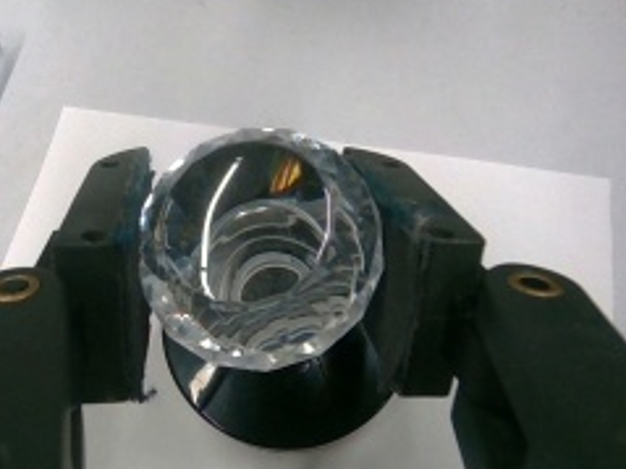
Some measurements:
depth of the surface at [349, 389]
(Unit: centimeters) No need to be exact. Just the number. 11
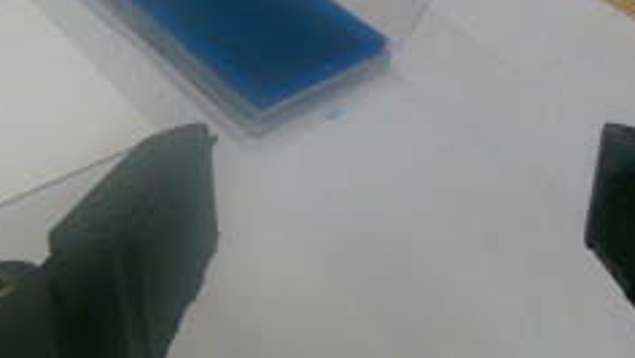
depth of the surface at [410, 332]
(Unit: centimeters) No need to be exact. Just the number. 19
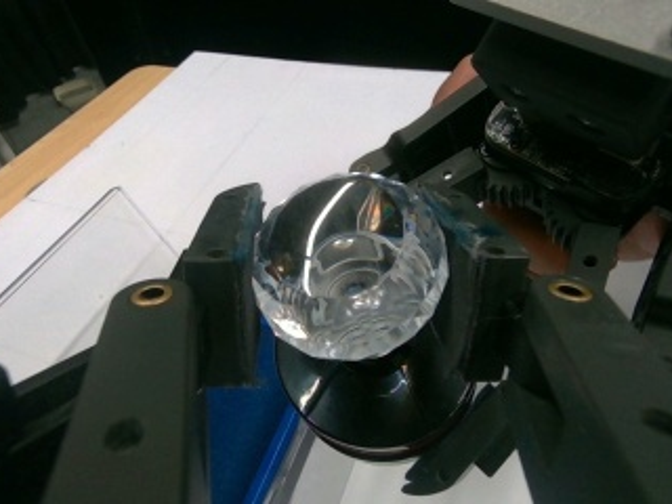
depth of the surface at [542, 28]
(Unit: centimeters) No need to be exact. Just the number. 9
